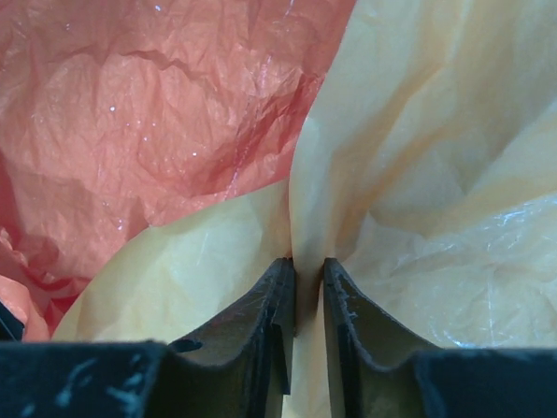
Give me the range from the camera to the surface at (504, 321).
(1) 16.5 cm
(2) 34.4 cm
1
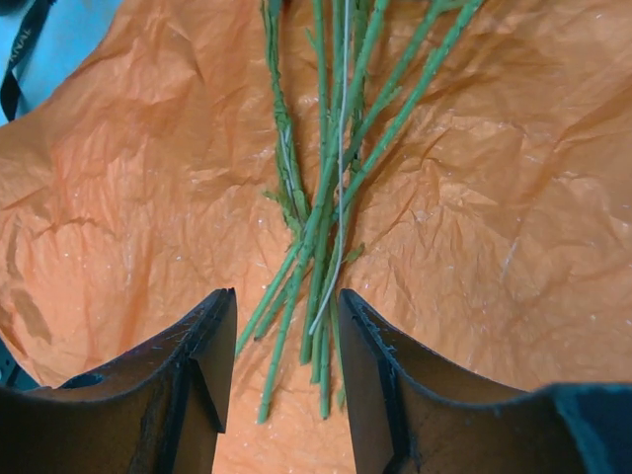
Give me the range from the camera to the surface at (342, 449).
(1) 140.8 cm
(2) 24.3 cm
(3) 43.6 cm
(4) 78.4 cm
2
